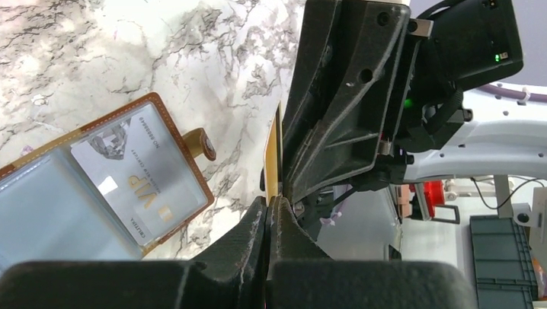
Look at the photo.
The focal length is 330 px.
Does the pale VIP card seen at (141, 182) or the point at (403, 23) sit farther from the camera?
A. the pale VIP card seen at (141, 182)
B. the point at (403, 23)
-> A
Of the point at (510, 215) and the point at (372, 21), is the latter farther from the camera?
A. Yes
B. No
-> B
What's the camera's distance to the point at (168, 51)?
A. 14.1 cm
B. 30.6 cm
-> B
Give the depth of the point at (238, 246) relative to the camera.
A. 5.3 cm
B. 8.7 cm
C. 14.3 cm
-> B
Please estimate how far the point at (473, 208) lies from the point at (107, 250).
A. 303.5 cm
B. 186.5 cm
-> A
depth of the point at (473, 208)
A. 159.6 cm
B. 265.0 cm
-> B
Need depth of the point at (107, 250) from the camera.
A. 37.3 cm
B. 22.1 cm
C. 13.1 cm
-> B
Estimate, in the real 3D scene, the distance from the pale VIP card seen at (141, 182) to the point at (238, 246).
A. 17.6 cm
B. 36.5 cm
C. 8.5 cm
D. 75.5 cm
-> A
